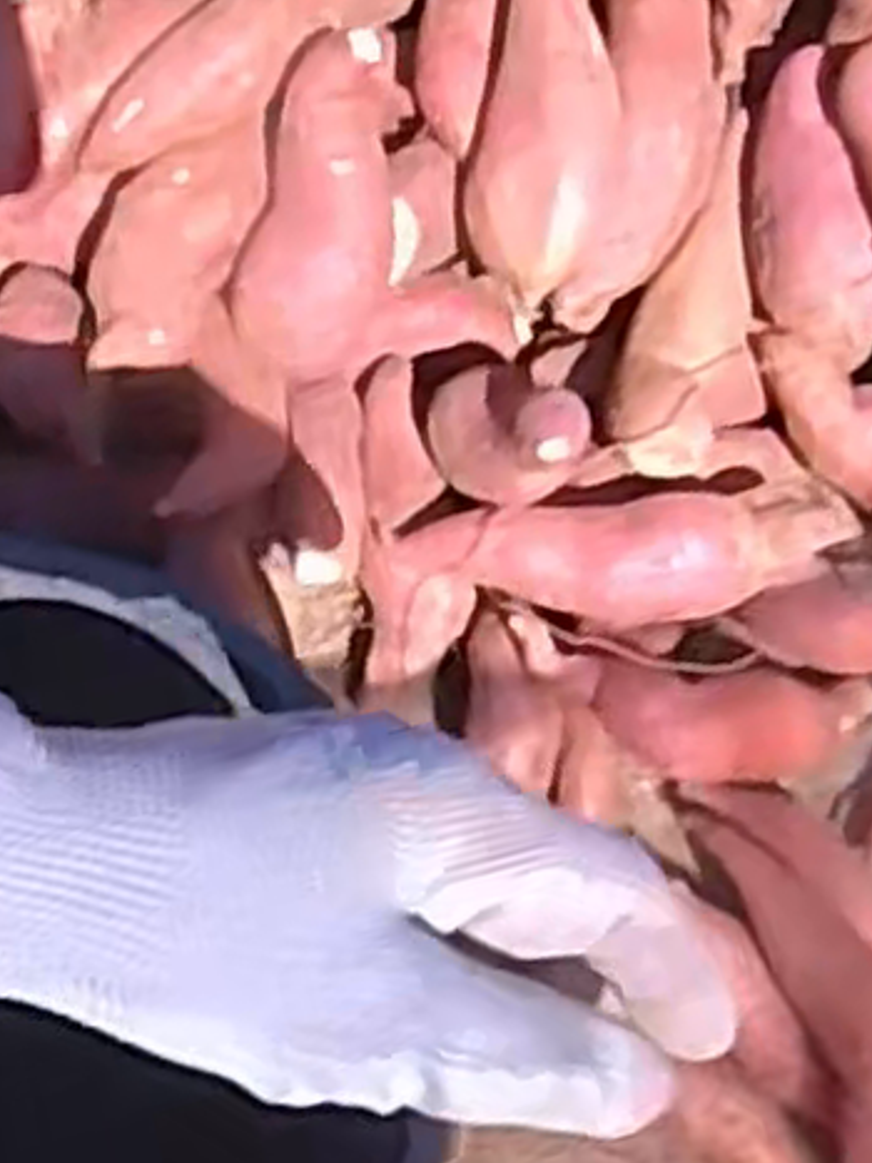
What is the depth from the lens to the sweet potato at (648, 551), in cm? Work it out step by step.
Edges: (398, 587), (854, 536)
True size parallel to the image plane ≈ 17.2 cm
Size in the image = √((854 - 398)² + (587 - 536)²) = 459 px
Focal length ≈ 1790 px
Depth = focal length · true size / size in the image = 1790 · 17.2 / 459 = 67.1 cm
